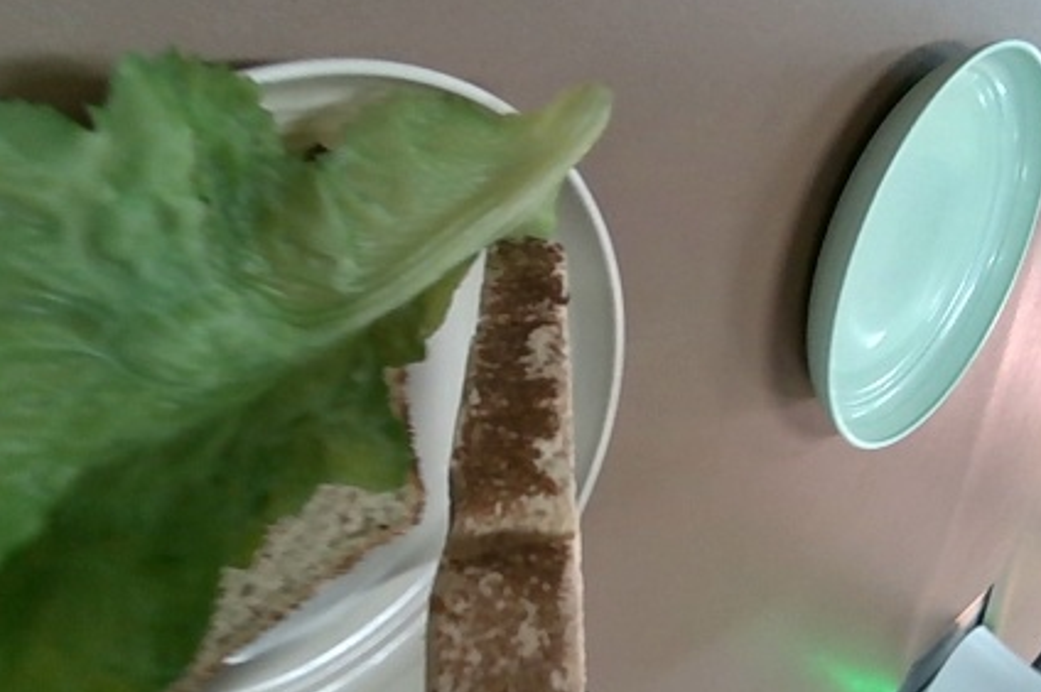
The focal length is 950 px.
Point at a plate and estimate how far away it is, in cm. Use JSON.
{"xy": [939, 207], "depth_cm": 47.4}
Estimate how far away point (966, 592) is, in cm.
85.5
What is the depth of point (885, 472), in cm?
58.0
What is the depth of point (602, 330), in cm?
28.8
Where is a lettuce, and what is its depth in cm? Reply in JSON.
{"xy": [94, 347], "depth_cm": 15.8}
